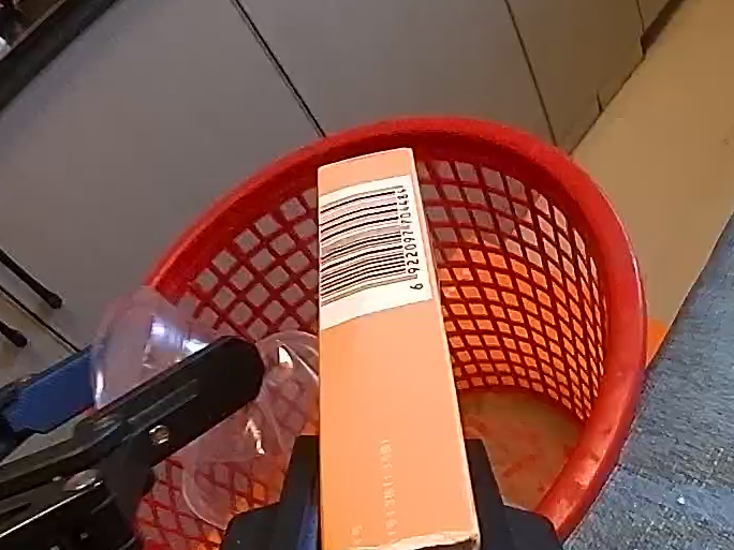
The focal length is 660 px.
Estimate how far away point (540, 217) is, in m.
0.234
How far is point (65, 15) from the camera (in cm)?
52.9
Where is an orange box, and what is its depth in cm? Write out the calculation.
Location: (382, 361)
Edges: (320, 394), (456, 389)
Span in pixels = √((456 − 320)² + (394 − 389)²) = 136 px
Actual span ≈ 2.2 cm
Distance = focal length × actual span / span in pixels = 660 × 2.2 / 136 = 10.7 cm
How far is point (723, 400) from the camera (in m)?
0.146
